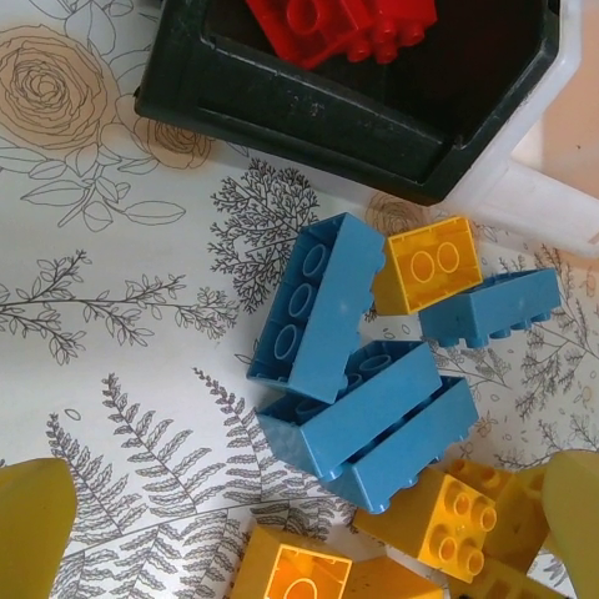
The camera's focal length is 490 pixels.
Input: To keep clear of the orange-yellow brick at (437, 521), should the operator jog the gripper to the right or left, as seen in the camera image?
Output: left
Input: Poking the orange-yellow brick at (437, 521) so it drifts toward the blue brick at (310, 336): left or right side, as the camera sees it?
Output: right
